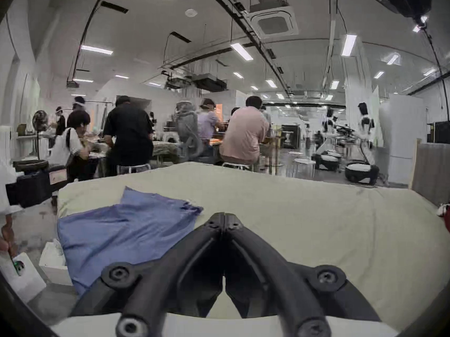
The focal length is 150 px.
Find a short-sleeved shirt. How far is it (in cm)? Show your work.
Position in the image: (206, 119)
Opposite edges: (208, 111), (208, 139)
Size in the image = 139 - 111 = 28 px
Real size: about 39.1 cm
Distance from the camera = focal length * real size / size in the image = 150 * 39.1 / 28 = 209.5 cm
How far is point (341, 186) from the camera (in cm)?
77.8
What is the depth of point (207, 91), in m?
7.59
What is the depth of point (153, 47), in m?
5.19
